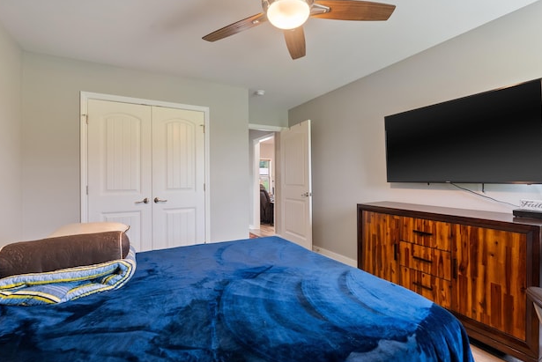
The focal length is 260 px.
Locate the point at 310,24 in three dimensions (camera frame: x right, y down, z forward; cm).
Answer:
(33, -129, 214)

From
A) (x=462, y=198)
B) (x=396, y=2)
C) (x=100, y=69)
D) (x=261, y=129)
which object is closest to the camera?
(x=396, y=2)

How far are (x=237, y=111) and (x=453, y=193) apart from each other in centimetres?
275

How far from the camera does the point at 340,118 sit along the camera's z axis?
3678 mm

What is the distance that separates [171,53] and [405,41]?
2290 millimetres

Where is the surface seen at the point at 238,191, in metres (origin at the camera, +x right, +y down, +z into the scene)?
(-0.46, 0.15, 3.69)

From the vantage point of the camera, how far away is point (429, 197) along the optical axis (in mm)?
2596

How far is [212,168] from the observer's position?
11.6 ft

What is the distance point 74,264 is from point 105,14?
6.36ft

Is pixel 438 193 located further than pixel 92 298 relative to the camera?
Yes

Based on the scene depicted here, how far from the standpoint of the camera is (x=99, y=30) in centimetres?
224

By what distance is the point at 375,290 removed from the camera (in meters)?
1.11

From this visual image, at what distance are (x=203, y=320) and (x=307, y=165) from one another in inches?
124

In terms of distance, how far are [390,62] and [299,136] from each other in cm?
163

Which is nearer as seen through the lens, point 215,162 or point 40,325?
point 40,325

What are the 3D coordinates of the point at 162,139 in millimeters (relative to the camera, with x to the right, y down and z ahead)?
(-1342, -515, 3236)

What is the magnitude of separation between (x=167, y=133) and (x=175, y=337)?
2866 millimetres

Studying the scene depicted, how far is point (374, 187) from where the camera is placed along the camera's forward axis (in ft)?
10.4

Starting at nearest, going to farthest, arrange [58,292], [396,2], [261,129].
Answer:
[58,292] → [396,2] → [261,129]

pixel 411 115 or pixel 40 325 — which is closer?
pixel 40 325

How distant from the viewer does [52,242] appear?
1.13m

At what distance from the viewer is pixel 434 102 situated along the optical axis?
2.57 m

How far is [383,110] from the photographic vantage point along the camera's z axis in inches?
121
